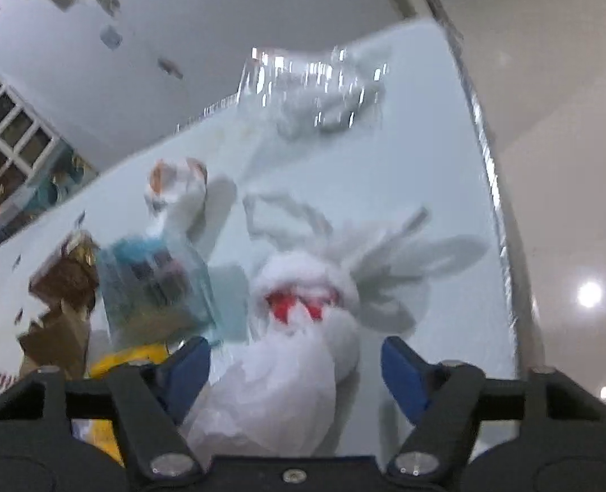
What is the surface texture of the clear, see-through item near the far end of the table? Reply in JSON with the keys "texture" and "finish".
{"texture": "crinkled", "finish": "shiny"}

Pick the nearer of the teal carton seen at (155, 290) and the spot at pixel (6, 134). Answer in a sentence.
Comparing how far the teal carton seen at (155, 290) and the spot at pixel (6, 134) are from the camera, the nearer is the teal carton seen at (155, 290).

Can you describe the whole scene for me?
A black gripper with blue pads is held over a pale table scattered with crumpled plastic, white bags and small packages. The table has a shiny silvery edge, and a glossy beige floor is visible to the right. The view is tilted and rather blurry.

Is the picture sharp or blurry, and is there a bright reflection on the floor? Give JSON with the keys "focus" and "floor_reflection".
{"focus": "blurry", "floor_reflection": true}

